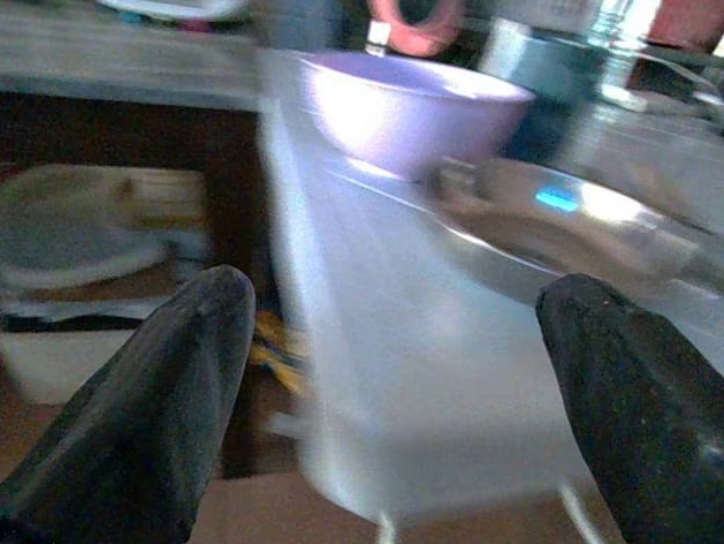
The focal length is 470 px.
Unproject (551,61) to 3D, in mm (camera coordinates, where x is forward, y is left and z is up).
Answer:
(327, -135, 150)

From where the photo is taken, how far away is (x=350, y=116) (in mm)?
290

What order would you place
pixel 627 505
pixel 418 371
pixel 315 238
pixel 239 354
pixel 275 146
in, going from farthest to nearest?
pixel 275 146 > pixel 315 238 > pixel 418 371 > pixel 239 354 > pixel 627 505

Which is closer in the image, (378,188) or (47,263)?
(378,188)

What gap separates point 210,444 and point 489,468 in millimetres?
111

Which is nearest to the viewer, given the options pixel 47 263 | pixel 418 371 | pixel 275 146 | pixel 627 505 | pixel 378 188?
pixel 627 505

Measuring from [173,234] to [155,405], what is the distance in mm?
974

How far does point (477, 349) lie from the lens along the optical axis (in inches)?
7.61

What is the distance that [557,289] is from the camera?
0.09m

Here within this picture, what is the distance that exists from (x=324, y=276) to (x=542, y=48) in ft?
0.79

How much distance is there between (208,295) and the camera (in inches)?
3.24

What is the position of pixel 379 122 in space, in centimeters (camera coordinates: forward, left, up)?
(27.8, -1.0, 9.0)

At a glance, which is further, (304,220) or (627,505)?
(304,220)

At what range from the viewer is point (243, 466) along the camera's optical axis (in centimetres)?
85.9

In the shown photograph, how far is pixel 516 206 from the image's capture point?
0.973 feet

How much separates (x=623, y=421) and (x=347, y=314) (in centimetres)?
13.7

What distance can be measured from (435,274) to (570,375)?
151 millimetres

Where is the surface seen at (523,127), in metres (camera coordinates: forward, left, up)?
(0.348, -0.121, 0.109)

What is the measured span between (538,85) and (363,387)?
10.86 inches

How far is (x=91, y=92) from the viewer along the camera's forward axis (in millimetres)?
438

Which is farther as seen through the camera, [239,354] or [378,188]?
[378,188]

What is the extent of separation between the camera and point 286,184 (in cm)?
34.1

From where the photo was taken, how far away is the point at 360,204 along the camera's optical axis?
0.29 m
